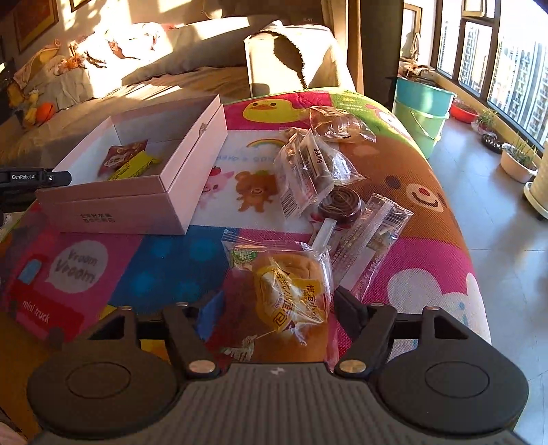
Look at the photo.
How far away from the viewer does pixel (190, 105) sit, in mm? about 321 millimetres
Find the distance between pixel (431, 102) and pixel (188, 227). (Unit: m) about 1.295 metres
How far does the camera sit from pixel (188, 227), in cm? about 23.5 centimetres
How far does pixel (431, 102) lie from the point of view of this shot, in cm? about 98.4 centimetres
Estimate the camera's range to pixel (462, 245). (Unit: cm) about 21.6 centimetres
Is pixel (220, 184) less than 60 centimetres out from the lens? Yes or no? yes
